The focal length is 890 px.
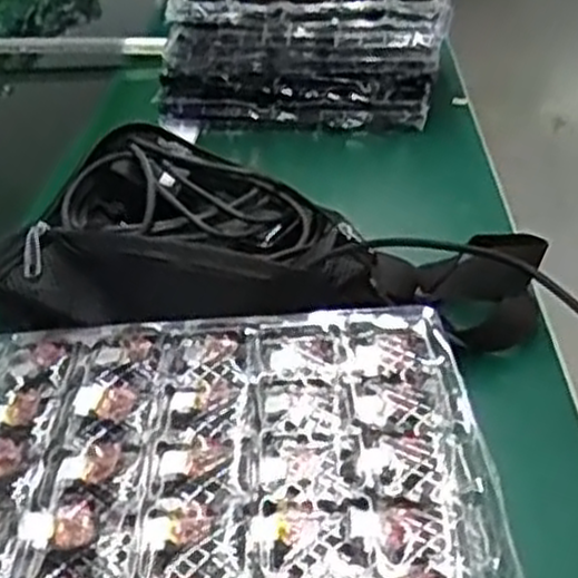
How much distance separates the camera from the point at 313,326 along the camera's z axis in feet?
1.838

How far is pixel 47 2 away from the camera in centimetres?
201.4

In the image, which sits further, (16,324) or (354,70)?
(354,70)

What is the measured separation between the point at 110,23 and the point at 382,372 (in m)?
1.947

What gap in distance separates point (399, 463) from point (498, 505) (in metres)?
0.057

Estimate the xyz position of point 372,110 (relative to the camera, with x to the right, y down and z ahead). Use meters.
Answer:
(0.086, -0.182, 0.925)

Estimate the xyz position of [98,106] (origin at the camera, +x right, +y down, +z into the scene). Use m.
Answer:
(-0.280, -0.268, 1.333)

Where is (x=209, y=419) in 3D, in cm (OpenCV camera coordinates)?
(-4.4, 7.3, 49.5)

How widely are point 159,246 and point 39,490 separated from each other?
0.182 metres

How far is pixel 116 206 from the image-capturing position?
2.278 feet

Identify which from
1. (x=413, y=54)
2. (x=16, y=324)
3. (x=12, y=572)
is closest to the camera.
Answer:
(x=12, y=572)

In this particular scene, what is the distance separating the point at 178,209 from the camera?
602mm

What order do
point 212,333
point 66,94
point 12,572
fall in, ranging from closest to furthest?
point 12,572
point 212,333
point 66,94

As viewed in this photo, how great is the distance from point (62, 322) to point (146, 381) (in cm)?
12.3

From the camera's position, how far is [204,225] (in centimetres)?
59.1

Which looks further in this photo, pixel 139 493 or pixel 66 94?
pixel 66 94

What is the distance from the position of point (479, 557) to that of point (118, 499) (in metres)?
0.178

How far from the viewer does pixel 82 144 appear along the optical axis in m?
1.375

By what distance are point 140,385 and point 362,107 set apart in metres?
0.493

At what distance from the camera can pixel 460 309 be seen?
2.068 ft

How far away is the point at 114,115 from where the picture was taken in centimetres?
133.0

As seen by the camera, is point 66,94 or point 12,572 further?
point 66,94

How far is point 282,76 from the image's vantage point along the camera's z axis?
938 millimetres
